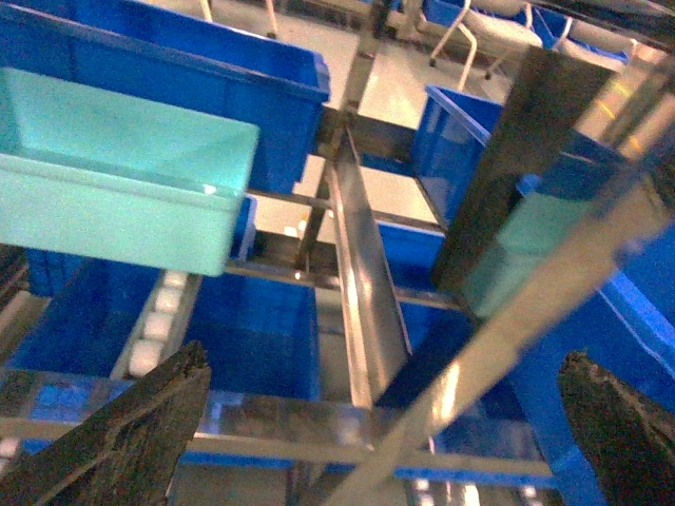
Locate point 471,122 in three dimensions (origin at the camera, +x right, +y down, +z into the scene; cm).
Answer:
(20.1, -21.9, 66.6)

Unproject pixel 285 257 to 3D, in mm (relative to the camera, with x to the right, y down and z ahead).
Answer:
(-168, -9, 1197)

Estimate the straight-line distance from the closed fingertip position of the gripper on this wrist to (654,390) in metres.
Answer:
0.272

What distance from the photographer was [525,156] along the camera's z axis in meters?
0.450

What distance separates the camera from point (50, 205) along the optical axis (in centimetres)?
38.5

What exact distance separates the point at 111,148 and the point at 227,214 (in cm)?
28.0

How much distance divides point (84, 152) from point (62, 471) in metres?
0.620

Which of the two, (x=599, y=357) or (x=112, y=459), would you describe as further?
(x=599, y=357)

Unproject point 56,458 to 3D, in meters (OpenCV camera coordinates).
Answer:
(-0.044, 0.030, 0.064)

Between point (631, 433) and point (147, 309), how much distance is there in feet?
1.355

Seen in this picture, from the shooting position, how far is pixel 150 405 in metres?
0.075

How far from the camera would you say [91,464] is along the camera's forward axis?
63 mm

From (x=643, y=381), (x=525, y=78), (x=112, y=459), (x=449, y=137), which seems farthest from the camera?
(x=449, y=137)

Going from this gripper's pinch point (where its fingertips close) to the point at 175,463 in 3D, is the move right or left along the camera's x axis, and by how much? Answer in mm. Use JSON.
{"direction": "left", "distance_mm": 43}

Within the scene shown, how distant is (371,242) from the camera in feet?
1.784

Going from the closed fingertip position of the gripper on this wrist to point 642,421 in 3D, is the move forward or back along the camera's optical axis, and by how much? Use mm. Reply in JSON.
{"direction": "back", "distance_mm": 27}

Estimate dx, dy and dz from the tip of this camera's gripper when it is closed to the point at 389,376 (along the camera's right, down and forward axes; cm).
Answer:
(3.3, 8.5, 29.2)

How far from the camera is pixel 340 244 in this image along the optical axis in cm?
65.8

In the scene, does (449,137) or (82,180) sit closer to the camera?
(82,180)

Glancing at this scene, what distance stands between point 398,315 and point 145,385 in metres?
0.340

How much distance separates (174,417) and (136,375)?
31.7cm

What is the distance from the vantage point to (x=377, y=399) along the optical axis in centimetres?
37.7

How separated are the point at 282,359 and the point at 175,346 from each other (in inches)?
20.04

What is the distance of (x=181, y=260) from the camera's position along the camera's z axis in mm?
434

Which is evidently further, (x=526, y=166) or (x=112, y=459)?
(x=526, y=166)

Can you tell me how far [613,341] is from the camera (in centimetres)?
31.2

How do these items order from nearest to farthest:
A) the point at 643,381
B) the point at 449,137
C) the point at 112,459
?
the point at 112,459, the point at 643,381, the point at 449,137
